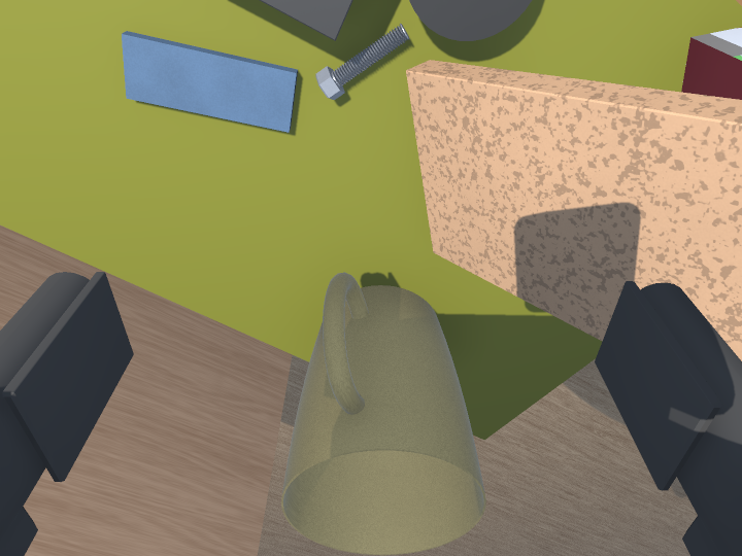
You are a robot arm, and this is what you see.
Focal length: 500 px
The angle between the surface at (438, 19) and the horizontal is 0 deg.
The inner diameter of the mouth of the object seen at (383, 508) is 3.8 inches.
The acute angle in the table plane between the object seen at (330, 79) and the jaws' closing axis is 35 deg.
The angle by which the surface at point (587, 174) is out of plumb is 37 deg.
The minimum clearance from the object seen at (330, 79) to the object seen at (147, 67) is 0.4 inches.
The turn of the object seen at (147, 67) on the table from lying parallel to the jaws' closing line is 11 deg.
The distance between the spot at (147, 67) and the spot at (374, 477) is 9.9 inches.
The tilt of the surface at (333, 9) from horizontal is 0 deg.
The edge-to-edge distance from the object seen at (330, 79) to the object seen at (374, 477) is 3.3 inches.
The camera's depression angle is 53 deg.
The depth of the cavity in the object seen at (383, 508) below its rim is 4.5 inches.
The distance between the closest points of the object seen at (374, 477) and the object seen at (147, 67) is 2.9 inches.
